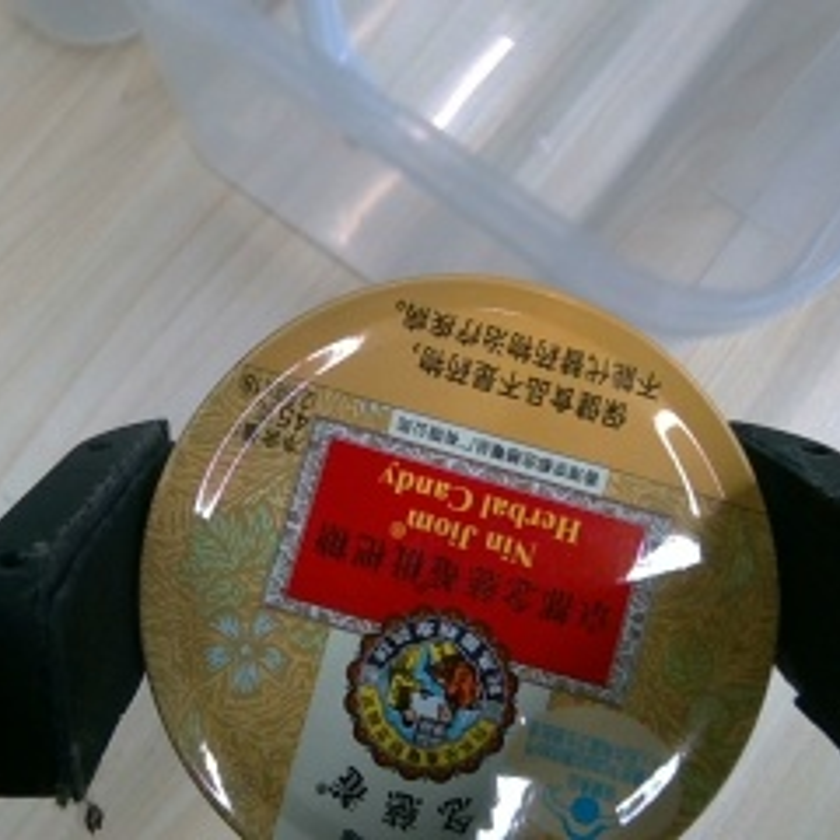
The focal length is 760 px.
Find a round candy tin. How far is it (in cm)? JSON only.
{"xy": [456, 579], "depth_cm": 8.0}
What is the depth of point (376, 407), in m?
0.08
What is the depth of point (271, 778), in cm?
7.8
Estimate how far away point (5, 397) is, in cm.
23.5
